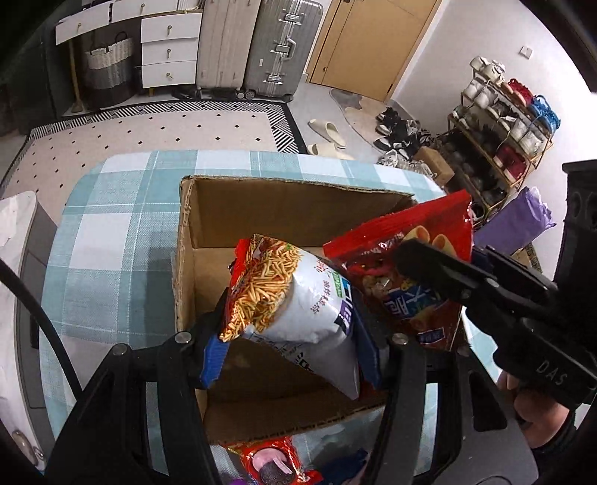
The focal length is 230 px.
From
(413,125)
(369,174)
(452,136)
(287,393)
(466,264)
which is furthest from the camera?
(413,125)

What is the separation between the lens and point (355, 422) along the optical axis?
168 millimetres

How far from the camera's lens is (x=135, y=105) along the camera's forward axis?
1.065 meters

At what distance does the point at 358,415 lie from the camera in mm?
90

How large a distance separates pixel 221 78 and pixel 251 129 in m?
0.476

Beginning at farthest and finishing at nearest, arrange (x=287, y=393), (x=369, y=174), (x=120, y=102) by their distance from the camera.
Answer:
(x=120, y=102), (x=369, y=174), (x=287, y=393)

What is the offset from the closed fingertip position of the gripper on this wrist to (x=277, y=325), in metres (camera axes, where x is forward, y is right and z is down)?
(-0.039, -0.006, 0.004)

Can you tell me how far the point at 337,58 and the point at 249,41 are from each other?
0.998m

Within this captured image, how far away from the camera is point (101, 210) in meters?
0.215

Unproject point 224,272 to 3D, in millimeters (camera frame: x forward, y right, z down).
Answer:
(219, -67, 38)

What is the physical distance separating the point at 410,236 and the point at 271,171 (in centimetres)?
24.9

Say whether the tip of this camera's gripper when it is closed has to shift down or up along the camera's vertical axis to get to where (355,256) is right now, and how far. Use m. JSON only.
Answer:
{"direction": "up", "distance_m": 0.022}

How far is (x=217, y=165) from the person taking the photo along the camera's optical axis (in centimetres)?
30.2

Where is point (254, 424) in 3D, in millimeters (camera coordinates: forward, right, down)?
(100, -23, 112)

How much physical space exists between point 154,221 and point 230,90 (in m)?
1.401

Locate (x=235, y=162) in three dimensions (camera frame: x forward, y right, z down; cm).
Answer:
(31.3, -8.2, -10.5)

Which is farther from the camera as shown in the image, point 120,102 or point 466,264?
point 120,102

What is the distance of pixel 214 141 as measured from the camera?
3.336 feet

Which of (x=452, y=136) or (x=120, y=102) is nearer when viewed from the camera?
(x=120, y=102)

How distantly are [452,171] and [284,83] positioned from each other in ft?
4.097

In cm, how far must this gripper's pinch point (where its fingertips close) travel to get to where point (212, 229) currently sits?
10.4

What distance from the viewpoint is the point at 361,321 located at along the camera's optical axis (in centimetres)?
9.1

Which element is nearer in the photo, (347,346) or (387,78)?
(347,346)

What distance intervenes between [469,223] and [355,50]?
2220 millimetres

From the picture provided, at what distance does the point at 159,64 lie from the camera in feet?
3.072

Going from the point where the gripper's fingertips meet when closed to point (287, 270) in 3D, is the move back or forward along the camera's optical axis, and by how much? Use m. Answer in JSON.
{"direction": "back", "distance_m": 0.032}

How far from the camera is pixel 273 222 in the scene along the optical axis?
0.655 ft
